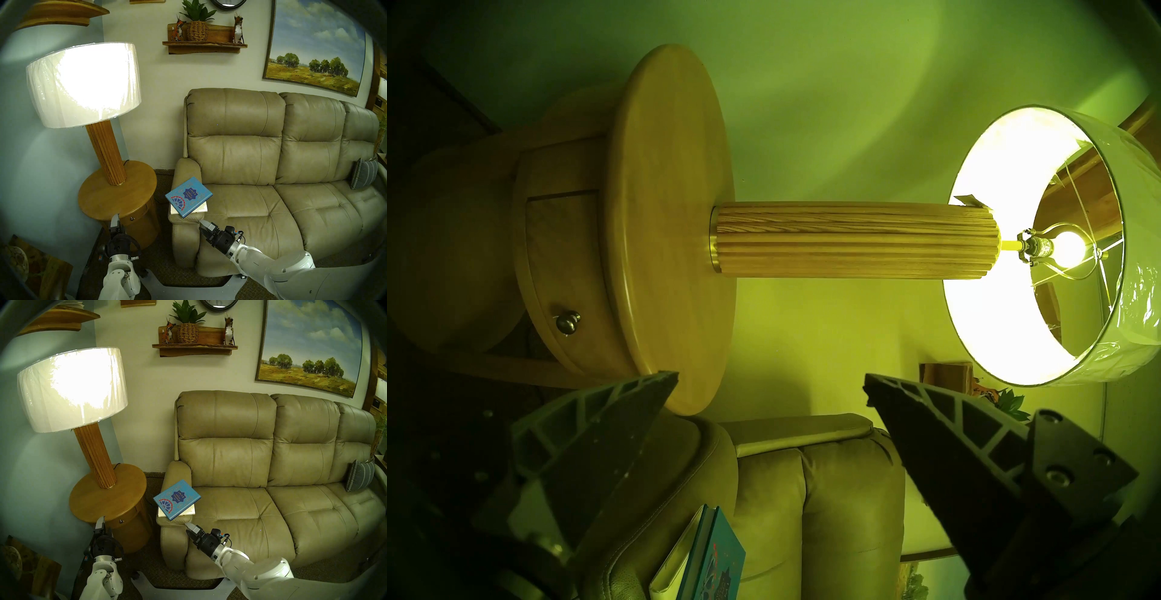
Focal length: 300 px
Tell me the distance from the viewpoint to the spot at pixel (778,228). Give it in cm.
41 cm
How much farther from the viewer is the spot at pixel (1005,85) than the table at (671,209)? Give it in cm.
19 cm
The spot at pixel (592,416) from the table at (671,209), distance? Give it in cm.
24 cm
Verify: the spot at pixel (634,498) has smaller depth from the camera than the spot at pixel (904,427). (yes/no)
no
